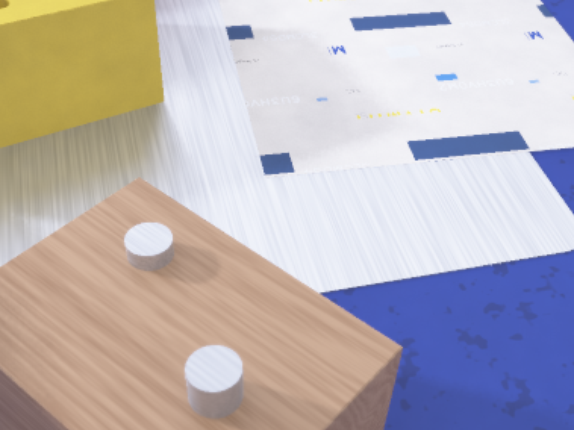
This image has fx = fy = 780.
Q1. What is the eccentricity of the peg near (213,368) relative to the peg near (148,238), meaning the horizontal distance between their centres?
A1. 5.8 cm

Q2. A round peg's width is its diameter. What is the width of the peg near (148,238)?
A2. 1.5 cm

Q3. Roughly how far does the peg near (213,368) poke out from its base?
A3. 1.3 cm

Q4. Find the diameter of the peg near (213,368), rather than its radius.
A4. 1.5 cm

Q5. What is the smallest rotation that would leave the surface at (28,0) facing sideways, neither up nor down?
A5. 90 degrees

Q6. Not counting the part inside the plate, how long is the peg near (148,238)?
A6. 0.7 cm

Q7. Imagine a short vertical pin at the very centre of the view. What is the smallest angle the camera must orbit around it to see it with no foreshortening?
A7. 43 degrees

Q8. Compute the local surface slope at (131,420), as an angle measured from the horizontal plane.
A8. 0 degrees

